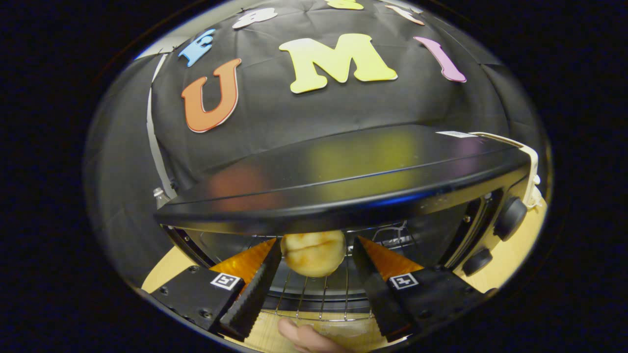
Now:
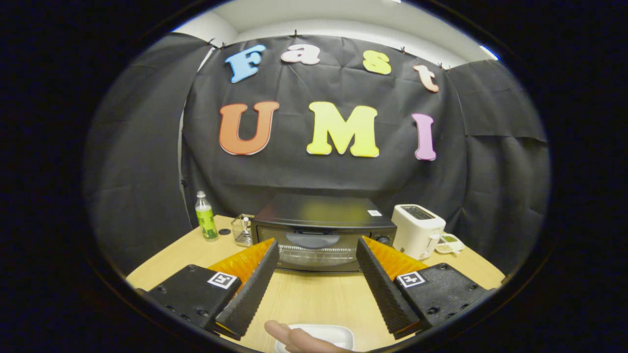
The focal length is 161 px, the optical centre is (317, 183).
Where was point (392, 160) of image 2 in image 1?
[418, 81]
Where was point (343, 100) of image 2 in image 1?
[321, 33]
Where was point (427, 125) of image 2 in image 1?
[436, 47]
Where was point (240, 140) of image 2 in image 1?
[207, 113]
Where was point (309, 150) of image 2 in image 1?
[295, 89]
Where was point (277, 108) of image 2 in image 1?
[239, 63]
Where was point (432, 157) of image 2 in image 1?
[463, 79]
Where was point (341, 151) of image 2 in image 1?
[342, 79]
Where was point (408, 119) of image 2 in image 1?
[412, 41]
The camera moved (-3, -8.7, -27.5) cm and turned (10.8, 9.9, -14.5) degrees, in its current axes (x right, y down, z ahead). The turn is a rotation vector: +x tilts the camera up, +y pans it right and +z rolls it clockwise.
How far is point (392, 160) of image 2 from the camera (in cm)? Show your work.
Match in image 1: (418, 81)
Lens distortion: too large to triangulate
Estimated depth ≈ 73.3 cm
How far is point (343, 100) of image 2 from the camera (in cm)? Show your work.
Match in image 1: (321, 33)
Lens distortion: too large to triangulate
Estimated depth ≈ 73.4 cm
